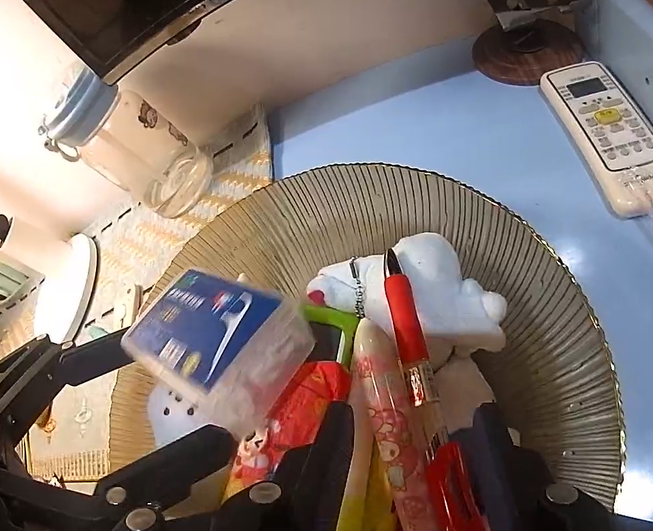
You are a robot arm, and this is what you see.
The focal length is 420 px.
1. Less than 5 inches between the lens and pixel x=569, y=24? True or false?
False
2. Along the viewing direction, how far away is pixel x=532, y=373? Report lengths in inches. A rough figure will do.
6 inches
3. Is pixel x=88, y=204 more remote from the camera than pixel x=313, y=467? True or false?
True
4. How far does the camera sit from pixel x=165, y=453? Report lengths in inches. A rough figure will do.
5 inches
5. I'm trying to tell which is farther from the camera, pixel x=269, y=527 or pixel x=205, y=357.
Pixel x=205, y=357
